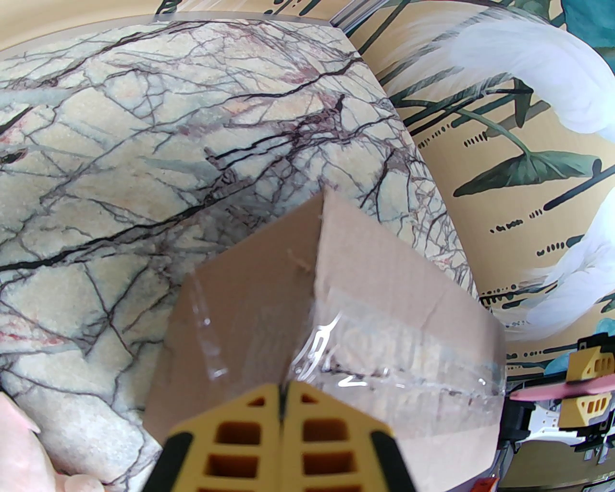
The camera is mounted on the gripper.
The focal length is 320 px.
depth diff pixel (406, 17) - pixel (33, 302): 311 millimetres
estimated 3D distance, pixel (406, 17) to pixel (33, 302): 716 millimetres
further back: pixel (365, 13) or pixel (319, 414): Pixel (365, 13)
pixel (436, 111) depth from viewpoint: 545 millimetres
